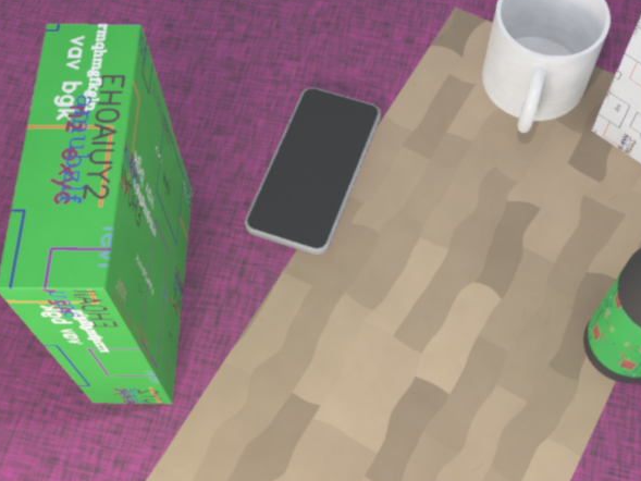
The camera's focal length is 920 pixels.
Q1. Along the viewing direction, how far away is the phone at (313,171)? Tell me briefly.
A1. Roughly 0.727 m from the viewpoint.

Q2. Is the camera closer to the mug at (546,33) than to the box at (100,216)? (yes/no)
A2. No

Q3. Which is farther away in this picture, the spot at pixel (163,239) or the spot at pixel (614,37)? Answer in a sentence.
A3. The spot at pixel (614,37) is further away.

Q4. Compute the depth of the spot at pixel (529,403) in camera coordinates. Answer in a sentence.
A4. It's roughly 0.648 m from the lens.

Q5. Estimate the camera's range to the spot at pixel (313,229). Tell me briefly.
A5. About 0.704 m from the camera.

